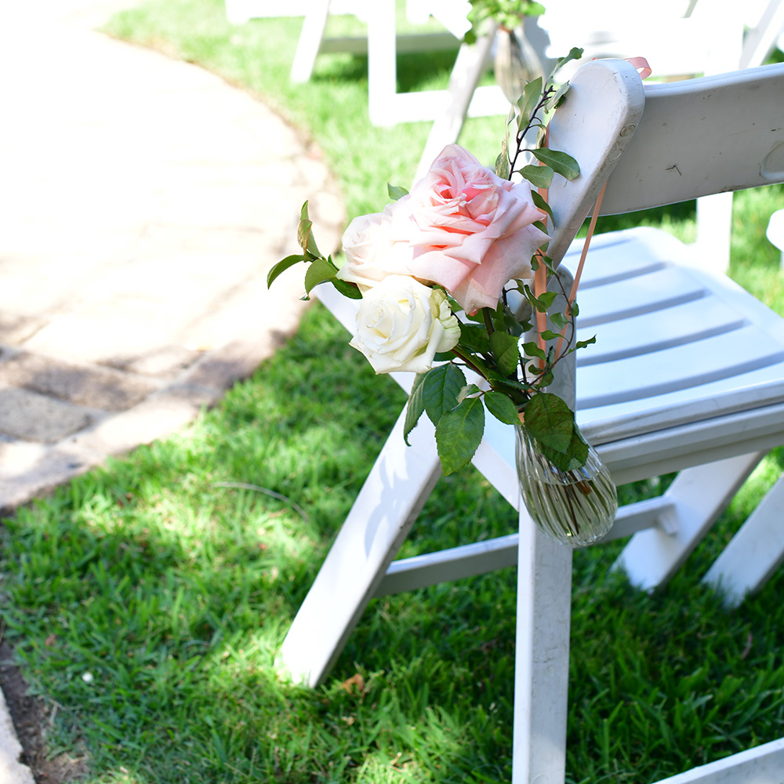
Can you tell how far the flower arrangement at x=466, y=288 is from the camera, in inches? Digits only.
36.6

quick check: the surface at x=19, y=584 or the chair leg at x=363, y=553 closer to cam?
chair leg at x=363, y=553

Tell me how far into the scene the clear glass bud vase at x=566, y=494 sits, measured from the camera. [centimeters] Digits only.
105.8

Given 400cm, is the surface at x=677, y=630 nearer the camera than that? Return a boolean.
True

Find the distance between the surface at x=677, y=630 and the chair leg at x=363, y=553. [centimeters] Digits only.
45.0

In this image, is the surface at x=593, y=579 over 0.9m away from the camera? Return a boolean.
True

